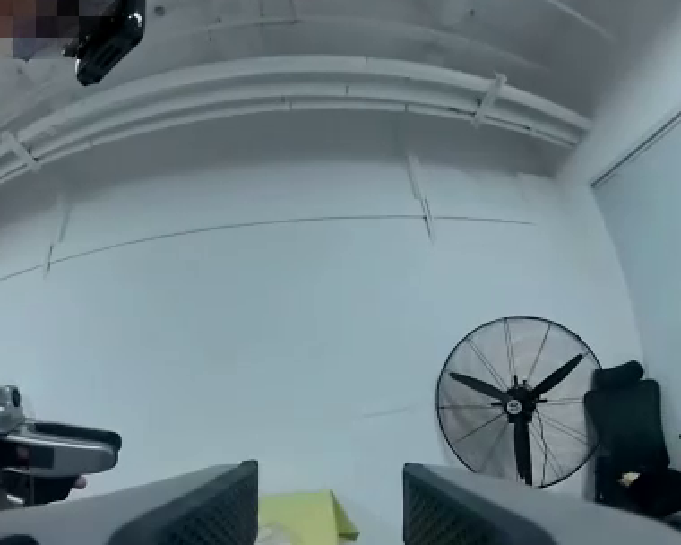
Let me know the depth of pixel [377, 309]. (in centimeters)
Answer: Close to 143.7 cm.
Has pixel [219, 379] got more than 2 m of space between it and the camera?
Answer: no
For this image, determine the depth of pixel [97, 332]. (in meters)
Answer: Looks like 1.210 m.
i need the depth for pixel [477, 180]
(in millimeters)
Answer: That's 1945 mm.
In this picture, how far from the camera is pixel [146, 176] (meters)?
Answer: Roughly 1.677 m.
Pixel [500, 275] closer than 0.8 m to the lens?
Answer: no
